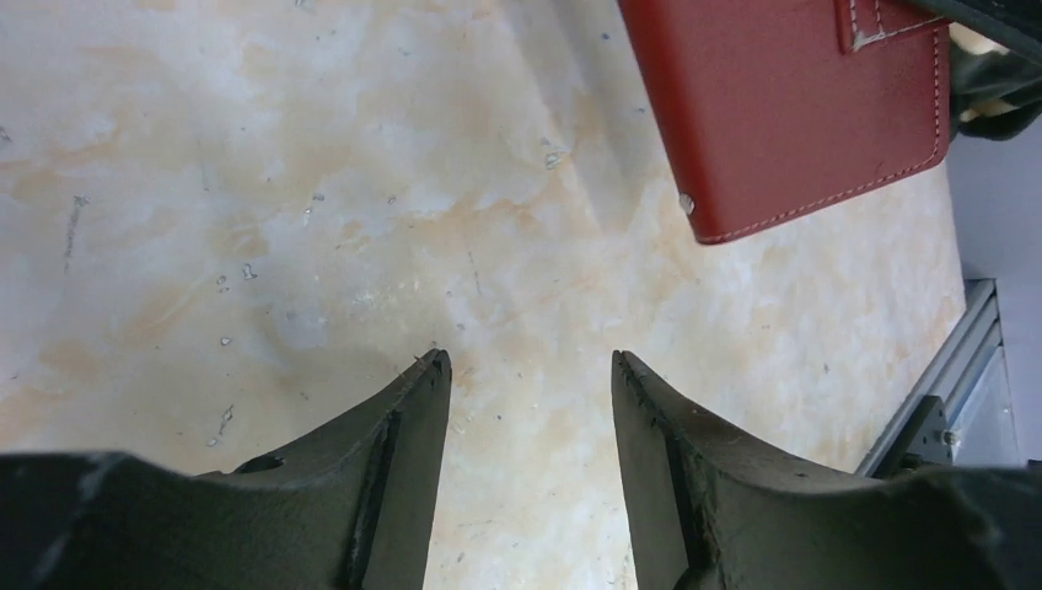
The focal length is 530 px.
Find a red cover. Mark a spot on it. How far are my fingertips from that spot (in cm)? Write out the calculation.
Where the fingertips would meet: pixel (529, 364), depth ≈ 14.9 cm
Red cover: pixel (798, 85), depth ≈ 15.3 cm
Ahead = object depth − fingertip depth = 15.3 − 14.9 = 0.4 cm
Right of the fingertips ≈ 7.8 cm
Down from the fingertips ≈ -8.0 cm
Total distance = √(ahead² + right² + down²) = √(0.4² + 7.8² + (-8.0)²) = 11.2 cm
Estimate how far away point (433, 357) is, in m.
0.142
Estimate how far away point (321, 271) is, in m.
0.153
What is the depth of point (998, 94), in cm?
44.3
